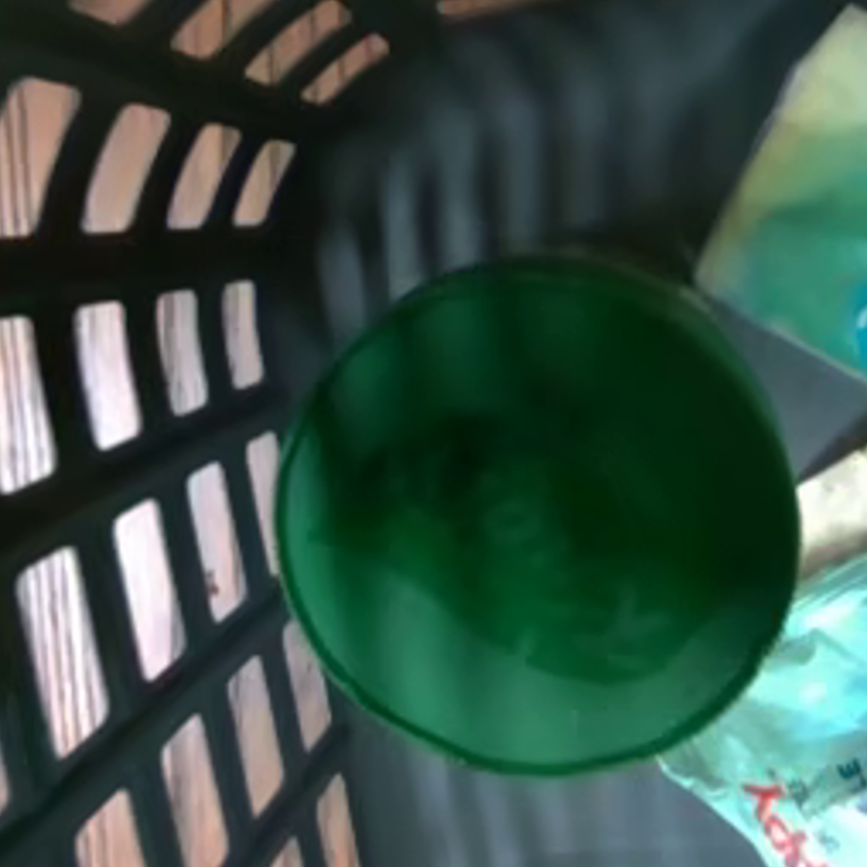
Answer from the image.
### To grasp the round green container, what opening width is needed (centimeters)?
6.4

